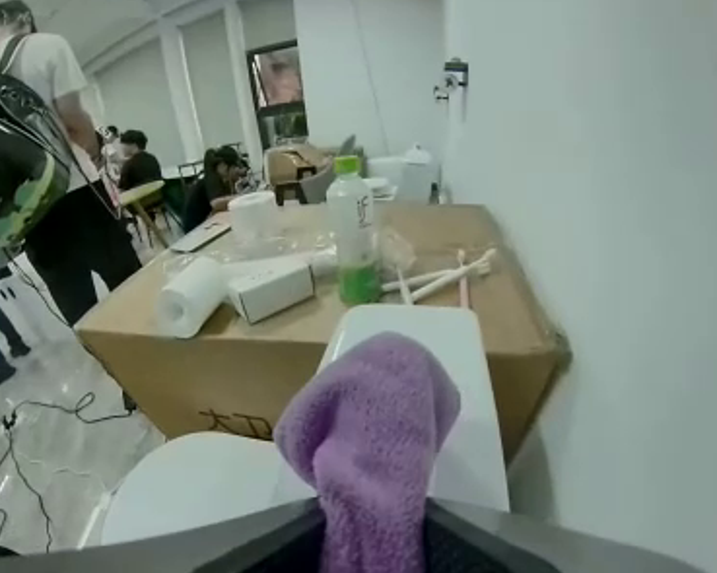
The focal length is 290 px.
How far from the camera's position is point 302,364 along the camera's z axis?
36.6cm

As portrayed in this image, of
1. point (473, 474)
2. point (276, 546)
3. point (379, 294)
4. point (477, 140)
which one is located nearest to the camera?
point (276, 546)

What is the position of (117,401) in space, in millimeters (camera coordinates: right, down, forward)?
(-1220, 504, 1172)

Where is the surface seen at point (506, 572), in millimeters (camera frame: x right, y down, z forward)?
(33, 62, 41)

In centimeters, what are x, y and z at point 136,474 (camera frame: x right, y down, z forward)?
(-43.7, 33.4, 41.5)

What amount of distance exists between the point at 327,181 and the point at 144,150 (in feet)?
9.03

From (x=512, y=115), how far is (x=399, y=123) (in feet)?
10.60

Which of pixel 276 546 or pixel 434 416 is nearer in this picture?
pixel 276 546

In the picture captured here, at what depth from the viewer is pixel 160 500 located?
37.2cm

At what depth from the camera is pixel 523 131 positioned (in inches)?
19.63

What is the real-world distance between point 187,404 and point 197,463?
11.8cm

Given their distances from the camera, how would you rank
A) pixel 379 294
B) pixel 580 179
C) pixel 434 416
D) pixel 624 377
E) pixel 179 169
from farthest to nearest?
pixel 179 169, pixel 379 294, pixel 580 179, pixel 624 377, pixel 434 416

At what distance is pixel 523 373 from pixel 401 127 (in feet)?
12.17

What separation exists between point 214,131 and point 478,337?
484.0 centimetres

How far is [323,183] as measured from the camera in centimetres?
142.3

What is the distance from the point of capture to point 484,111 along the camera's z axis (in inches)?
33.62

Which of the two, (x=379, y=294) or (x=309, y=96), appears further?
(x=309, y=96)

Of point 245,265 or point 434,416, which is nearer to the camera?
point 434,416

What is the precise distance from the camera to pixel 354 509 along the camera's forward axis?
0.07m

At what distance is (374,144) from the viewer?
3599 millimetres

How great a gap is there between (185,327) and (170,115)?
16.147ft

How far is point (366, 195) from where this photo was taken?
0.37 meters

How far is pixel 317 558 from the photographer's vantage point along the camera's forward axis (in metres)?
0.07
